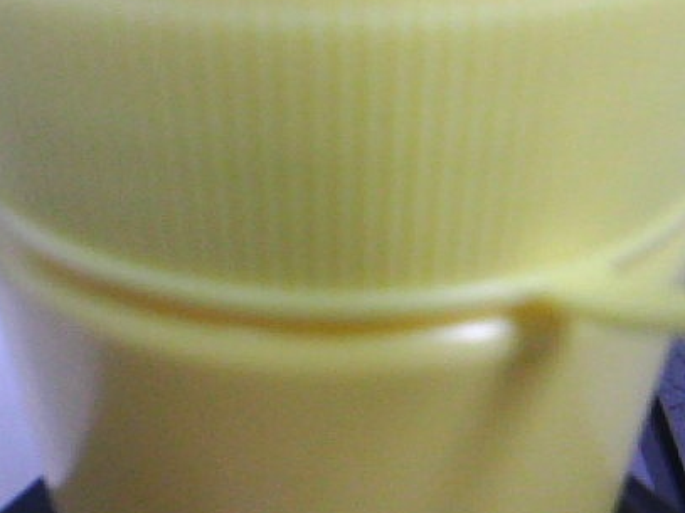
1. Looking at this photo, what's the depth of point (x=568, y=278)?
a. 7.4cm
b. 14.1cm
a. 7.4cm
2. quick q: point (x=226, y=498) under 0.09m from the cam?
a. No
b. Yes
b. Yes
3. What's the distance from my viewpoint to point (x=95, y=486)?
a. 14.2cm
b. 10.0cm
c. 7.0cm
c. 7.0cm
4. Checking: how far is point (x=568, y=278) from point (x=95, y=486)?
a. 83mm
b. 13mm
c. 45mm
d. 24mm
c. 45mm
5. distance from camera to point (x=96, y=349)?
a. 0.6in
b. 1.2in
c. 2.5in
c. 2.5in
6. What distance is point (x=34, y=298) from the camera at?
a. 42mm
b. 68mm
b. 68mm
